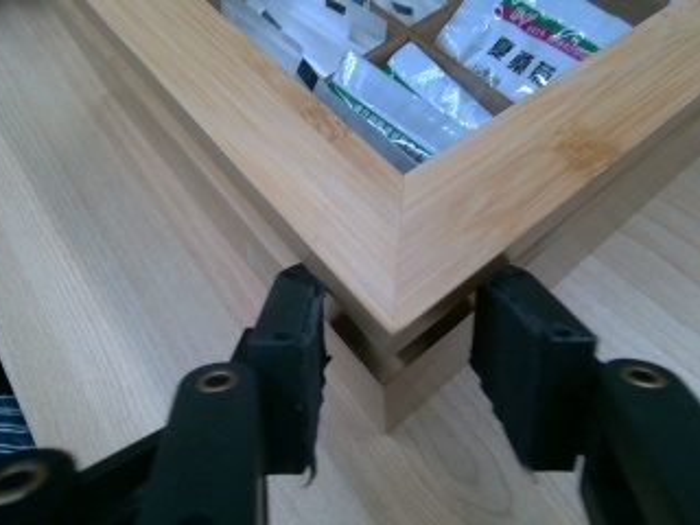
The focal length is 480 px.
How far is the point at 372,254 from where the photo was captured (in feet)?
0.262

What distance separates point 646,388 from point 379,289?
1.58 inches

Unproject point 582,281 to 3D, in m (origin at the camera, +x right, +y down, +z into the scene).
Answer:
(0.093, 0.007, 0.188)

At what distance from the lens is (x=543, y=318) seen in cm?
7.3

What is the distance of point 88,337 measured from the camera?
191mm

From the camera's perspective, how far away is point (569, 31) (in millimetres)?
145

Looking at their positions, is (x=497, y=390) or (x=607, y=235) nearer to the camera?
(x=497, y=390)

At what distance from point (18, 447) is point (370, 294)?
9.51 inches

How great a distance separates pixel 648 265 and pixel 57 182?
266mm

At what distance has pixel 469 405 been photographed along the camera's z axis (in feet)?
0.552

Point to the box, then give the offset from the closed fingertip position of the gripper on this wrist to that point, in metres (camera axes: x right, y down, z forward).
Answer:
[508,165], offset (0.018, -0.025, -0.025)

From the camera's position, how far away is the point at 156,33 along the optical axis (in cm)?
11.3

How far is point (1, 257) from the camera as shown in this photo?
211 millimetres

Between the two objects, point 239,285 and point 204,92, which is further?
point 239,285

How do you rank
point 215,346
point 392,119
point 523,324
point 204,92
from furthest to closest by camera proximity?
point 215,346 → point 392,119 → point 204,92 → point 523,324

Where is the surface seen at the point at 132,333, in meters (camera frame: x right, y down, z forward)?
(-0.086, 0.028, 0.190)

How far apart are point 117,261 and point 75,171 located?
6.0 cm

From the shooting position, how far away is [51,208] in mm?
222
